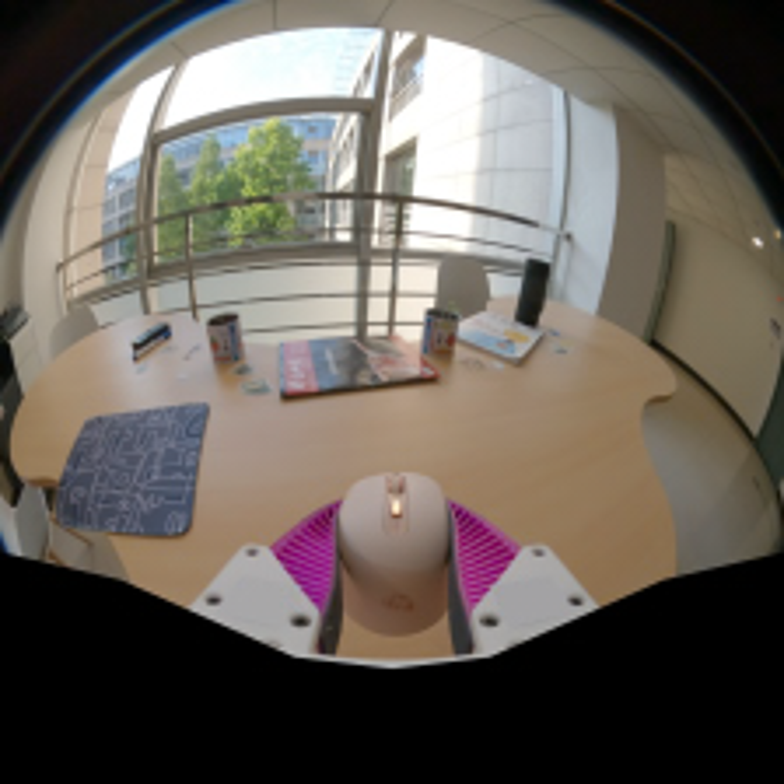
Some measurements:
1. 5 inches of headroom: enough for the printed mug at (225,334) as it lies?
Yep.
